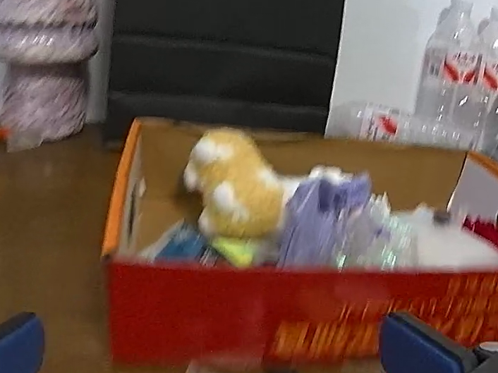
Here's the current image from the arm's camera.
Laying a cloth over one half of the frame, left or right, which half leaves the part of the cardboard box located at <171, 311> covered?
left
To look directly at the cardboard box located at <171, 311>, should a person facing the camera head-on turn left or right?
right
